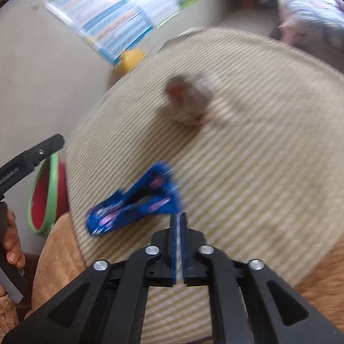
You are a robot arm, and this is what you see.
In camera coordinates, pixel column 150, row 299 has a depth of 15.7 cm.
The segment joining the fuzzy tan cushion at column 59, row 254 and the checked tablecloth at column 268, row 164 has a length of 35.8 cm.
The blue snack wrapper at column 136, row 204 sits 18.3 cm from the camera.
The distance between the lens and pixel column 93, row 262 is 21.7 cm.
In this image, the depth of pixel column 76, row 263 is roughly 21.5 cm.
